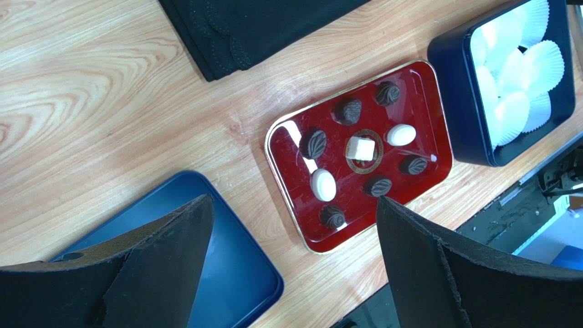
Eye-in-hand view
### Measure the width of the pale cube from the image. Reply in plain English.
That'd be about 1.2 in.

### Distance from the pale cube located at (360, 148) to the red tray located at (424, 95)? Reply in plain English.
About 5.0 in apart.

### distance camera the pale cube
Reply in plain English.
The depth is 13.6 in.

